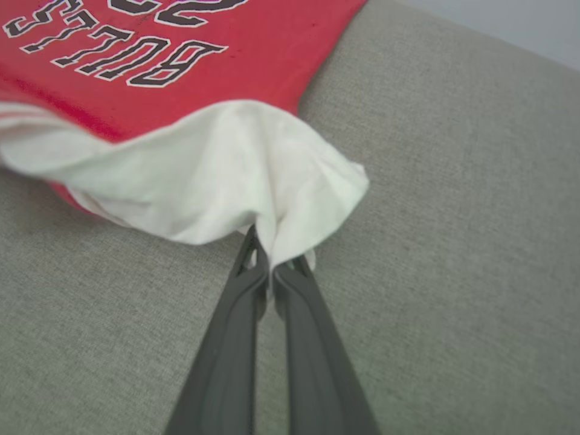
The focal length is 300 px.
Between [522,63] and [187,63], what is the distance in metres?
0.291

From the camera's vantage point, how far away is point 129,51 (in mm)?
196

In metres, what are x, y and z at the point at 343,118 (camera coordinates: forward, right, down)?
(0.198, 0.035, -0.066)

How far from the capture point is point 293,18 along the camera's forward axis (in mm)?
238

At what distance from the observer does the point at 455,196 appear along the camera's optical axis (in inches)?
7.30

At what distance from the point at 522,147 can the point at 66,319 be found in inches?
11.83

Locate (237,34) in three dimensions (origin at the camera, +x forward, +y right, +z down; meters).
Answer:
(0.219, -0.040, -0.140)

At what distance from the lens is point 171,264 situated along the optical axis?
0.482 feet

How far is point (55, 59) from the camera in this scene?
18.2cm

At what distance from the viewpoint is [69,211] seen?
15.1 centimetres

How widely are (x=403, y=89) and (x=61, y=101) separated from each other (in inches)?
9.06

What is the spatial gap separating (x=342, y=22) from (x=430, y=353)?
253 mm

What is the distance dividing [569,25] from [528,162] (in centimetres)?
35.6

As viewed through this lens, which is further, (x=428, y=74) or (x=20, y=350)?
(x=428, y=74)

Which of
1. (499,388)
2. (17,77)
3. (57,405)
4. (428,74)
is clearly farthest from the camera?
(428,74)

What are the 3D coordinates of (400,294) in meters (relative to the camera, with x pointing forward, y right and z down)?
(0.157, 0.057, 0.040)

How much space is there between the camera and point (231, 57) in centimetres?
20.5

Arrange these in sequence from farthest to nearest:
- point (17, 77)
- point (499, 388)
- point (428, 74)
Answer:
point (428, 74), point (17, 77), point (499, 388)

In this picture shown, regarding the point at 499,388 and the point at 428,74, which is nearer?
the point at 499,388

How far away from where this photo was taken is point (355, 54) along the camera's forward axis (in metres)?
0.231

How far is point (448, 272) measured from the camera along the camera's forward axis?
165mm

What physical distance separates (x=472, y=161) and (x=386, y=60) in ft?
0.339

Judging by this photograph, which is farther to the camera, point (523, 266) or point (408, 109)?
point (408, 109)
